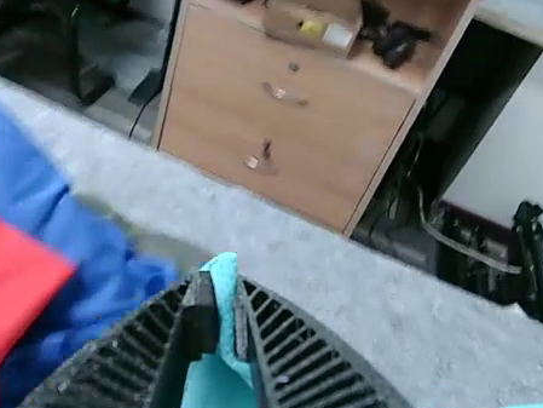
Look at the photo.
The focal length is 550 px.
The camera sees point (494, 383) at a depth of 0.41 metres.
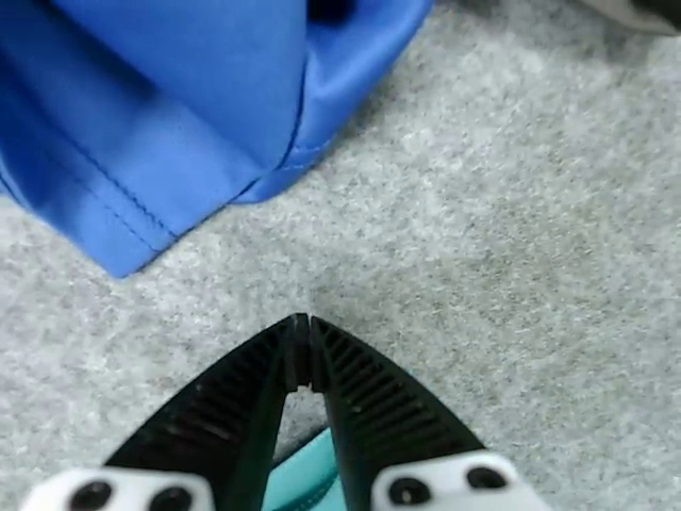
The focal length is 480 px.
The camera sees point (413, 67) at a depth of 0.12 metres.
